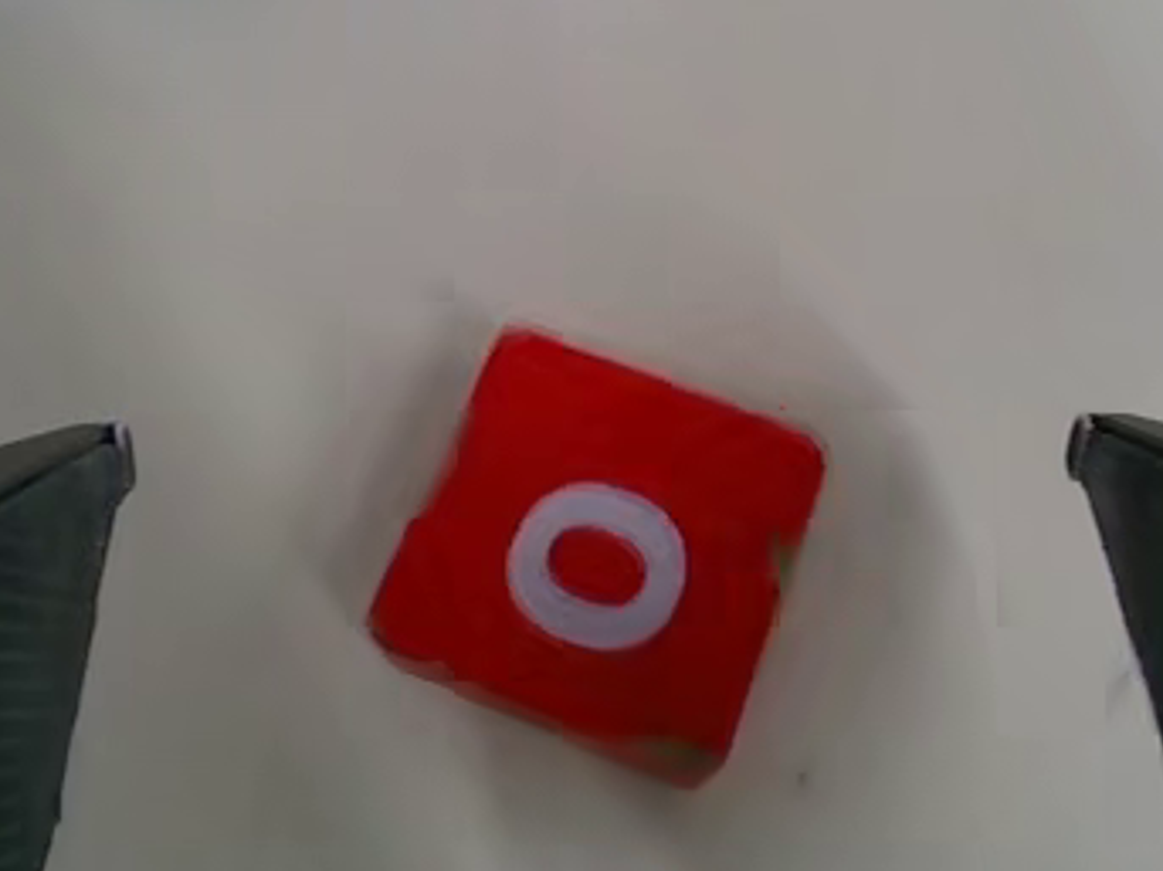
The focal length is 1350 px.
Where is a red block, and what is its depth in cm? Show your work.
Pixel: (588, 567)
Edge pixels: (533, 720), (672, 386)
Apparent size = √((672 − 533)² + (720 − 386)²) = 362 px
True size ≈ 3.4 cm
Depth = focal length × true size ÷ apparent size = 1350 × 3.4 ÷ 362 = 12.7 cm
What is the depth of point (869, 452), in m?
0.138
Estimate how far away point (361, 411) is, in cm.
14.1
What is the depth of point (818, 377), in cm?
14.1
